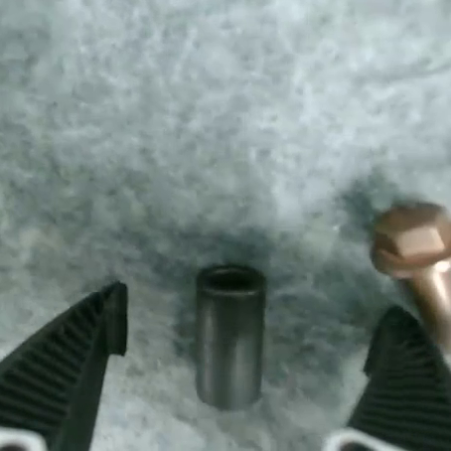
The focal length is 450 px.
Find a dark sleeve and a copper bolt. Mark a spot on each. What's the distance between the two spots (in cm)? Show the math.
Dark sleeve: at (231, 335), depth ≈ 11.4 cm
Copper bolt: at (425, 258), depth ≈ 10.2 cm
Gap across the image ≈ 4.7 cm
Depth gap = 11.4 - 10.2 = 1.2 cm
Straight-line distance = sqrt(gap across the image^2 + depth gap^2) = sqrt(4.7^2 + 1.2^2) = 4.9 cm
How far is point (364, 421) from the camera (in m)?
0.082
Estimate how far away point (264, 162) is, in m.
0.111
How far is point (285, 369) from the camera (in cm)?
12.8
